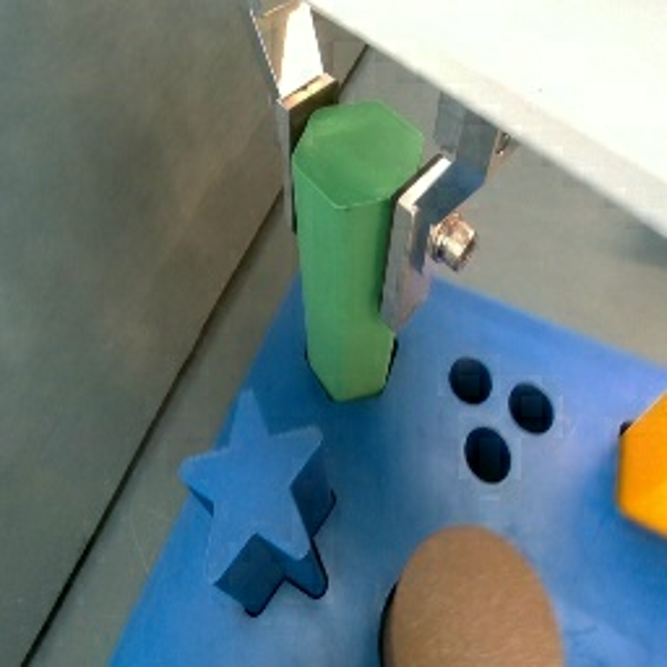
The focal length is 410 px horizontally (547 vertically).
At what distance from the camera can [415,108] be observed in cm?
34.7

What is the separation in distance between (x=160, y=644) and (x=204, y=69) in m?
0.252

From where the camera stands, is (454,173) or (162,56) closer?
(454,173)

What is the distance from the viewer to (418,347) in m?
0.191

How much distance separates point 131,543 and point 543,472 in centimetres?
19.9

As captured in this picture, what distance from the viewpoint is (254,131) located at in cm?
29.3

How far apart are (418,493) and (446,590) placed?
60mm

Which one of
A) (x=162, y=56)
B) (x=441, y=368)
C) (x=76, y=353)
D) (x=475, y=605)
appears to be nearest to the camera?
(x=475, y=605)

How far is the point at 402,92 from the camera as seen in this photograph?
0.358m

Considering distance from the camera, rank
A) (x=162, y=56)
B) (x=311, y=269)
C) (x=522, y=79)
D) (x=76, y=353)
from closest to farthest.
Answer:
(x=522, y=79) → (x=311, y=269) → (x=76, y=353) → (x=162, y=56)

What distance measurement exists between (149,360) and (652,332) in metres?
0.297

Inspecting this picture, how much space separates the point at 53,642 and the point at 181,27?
0.272 meters

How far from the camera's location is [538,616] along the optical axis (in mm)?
98

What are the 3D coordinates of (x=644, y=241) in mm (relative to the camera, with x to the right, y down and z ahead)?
(214, -48, 271)

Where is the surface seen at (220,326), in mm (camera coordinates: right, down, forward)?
(-68, -5, 265)

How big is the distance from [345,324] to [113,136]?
0.558ft

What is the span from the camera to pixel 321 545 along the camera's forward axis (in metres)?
0.157

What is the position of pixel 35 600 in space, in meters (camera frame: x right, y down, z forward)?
(-0.136, 0.093, 0.190)

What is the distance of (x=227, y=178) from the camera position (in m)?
0.277

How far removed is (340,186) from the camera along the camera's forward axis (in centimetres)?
12.4

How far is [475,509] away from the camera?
158 mm

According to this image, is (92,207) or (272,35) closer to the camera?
(272,35)

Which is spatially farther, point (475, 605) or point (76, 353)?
point (76, 353)
